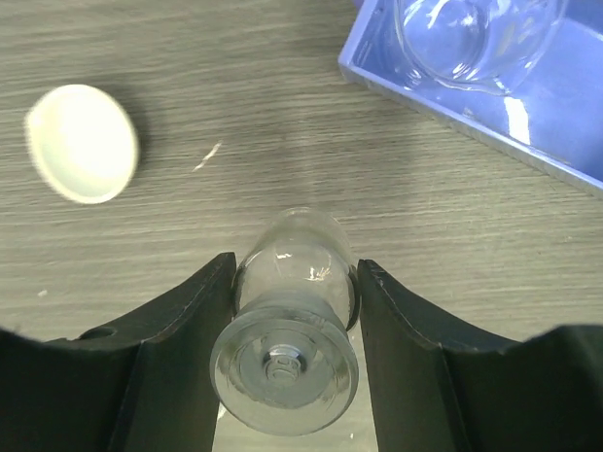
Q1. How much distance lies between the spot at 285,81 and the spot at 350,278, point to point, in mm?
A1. 132 mm.

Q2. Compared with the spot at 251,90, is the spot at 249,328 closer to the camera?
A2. Yes.

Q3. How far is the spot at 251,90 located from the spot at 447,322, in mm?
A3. 175 mm.

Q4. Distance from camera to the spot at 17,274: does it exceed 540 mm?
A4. No.

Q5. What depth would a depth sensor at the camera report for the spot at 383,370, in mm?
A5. 105 mm.

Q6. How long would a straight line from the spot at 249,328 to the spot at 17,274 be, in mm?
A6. 251 mm.

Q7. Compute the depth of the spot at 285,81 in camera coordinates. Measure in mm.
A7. 212 mm.

